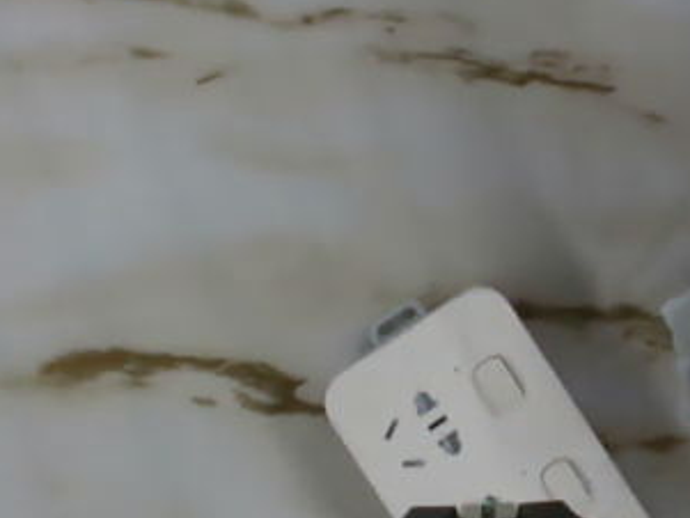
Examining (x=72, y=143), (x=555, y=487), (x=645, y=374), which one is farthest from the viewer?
(x=72, y=143)

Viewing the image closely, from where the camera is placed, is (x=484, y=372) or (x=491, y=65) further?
(x=491, y=65)

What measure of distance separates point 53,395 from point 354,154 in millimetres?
142

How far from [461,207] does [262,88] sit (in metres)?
0.09

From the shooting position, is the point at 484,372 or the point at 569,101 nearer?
the point at 484,372

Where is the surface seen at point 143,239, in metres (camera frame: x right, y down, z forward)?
(-0.074, -0.007, 0.401)

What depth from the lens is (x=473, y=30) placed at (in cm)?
38.8

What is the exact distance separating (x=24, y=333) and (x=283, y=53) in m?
0.14

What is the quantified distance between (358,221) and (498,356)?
3.02 inches

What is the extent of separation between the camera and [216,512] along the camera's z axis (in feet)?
1.30

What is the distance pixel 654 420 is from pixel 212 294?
173 mm

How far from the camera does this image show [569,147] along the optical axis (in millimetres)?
384

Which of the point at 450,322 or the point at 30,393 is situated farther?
the point at 30,393

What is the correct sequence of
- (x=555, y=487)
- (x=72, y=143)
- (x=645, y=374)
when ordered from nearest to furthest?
(x=555, y=487), (x=645, y=374), (x=72, y=143)

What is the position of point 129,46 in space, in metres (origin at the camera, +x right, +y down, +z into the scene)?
(-0.079, -0.079, 0.403)

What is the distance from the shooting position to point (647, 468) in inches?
14.95

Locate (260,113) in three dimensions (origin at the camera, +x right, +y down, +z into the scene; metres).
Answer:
(-0.031, -0.055, 0.397)

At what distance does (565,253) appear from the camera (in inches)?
15.11

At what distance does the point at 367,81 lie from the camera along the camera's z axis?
15.46 inches

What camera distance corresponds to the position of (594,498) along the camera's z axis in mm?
353

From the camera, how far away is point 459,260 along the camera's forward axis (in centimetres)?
38.8

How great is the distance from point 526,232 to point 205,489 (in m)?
0.15

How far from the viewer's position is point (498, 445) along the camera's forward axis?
1.169 feet
